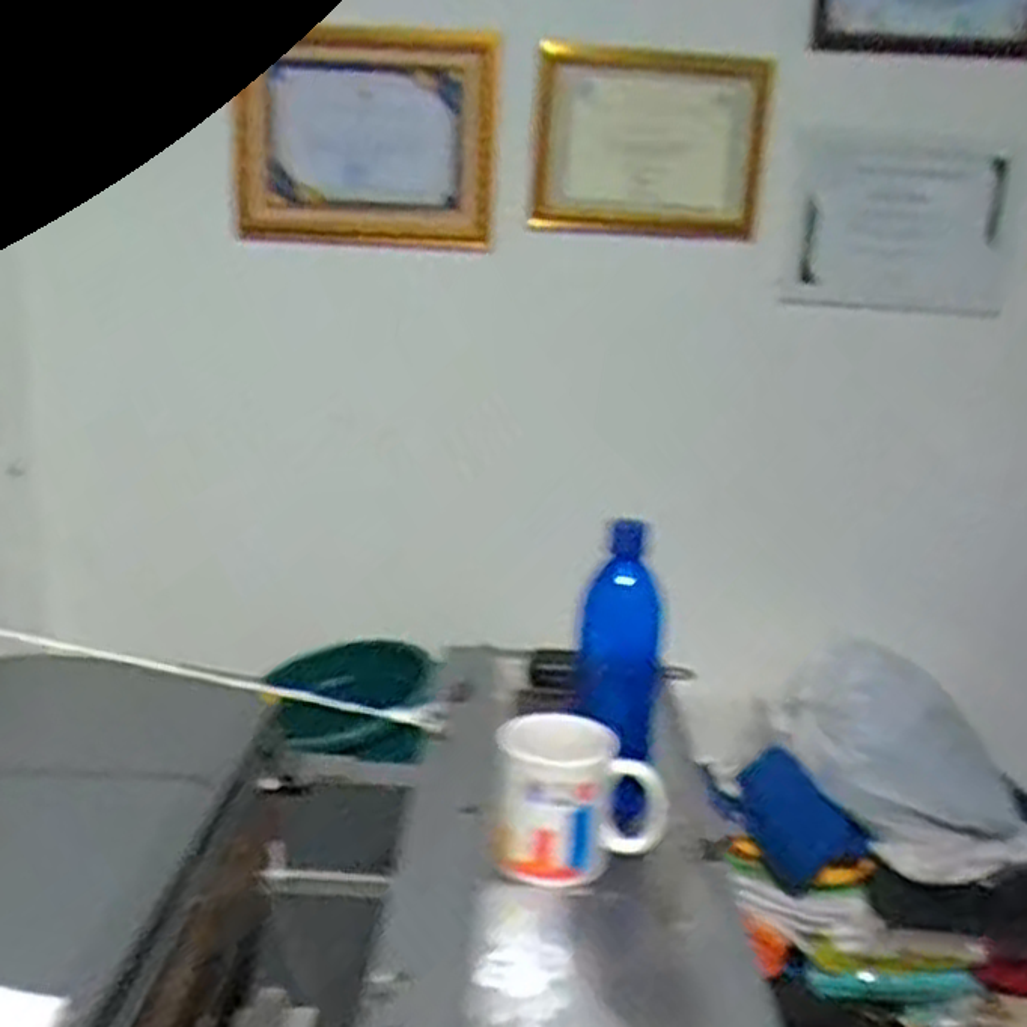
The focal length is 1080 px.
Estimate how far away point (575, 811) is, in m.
0.740
